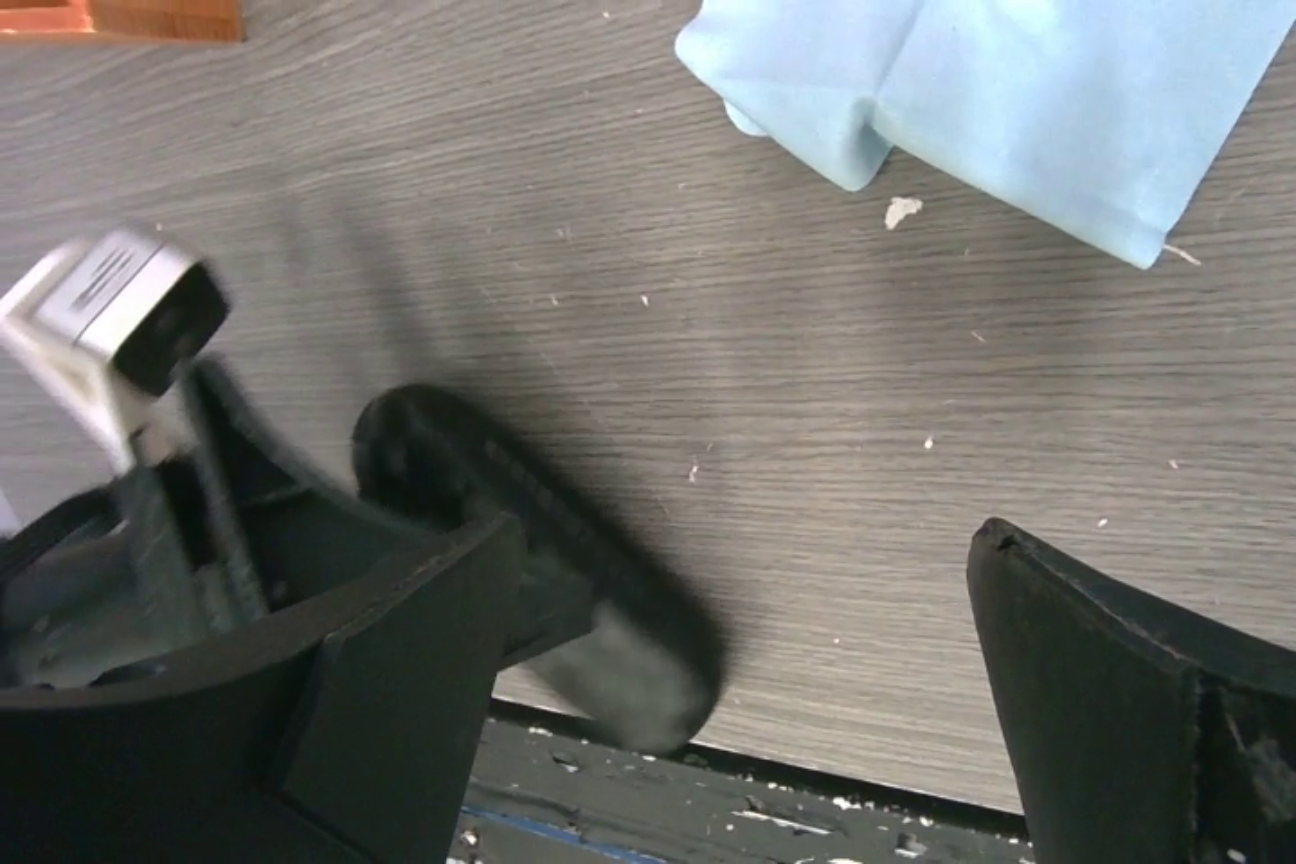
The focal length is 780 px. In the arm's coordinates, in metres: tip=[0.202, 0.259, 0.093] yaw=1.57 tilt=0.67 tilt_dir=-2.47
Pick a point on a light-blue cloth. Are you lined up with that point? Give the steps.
Light-blue cloth: at (1068, 99)
Where the gripper would land, going straight down: (872, 410)
Error right in the picture: about 0.042 m
Error up in the picture: about 0.080 m
Picture right, in the arm's axes = (cos(yaw), sin(yaw)) = (cos(1.57), sin(1.57)) = (0.001, 1.000)
Picture up, in the arm's axes = (-sin(yaw), cos(yaw)) = (-1.000, 0.001)
Move = error right * picture right + error up * picture up = 0.042 * (0.001, 1.000) + 0.080 * (-1.000, 0.001) = (-0.080, 0.042) m
Target = tip + move = (0.202, 0.259) + (-0.080, 0.042) = (0.122, 0.301) m
Distance to move = sqrt((-0.080)^2 + 0.042^2) = 0.090 m
Lined up (within 0.02 m)? 0.090 >= 0.02, so no
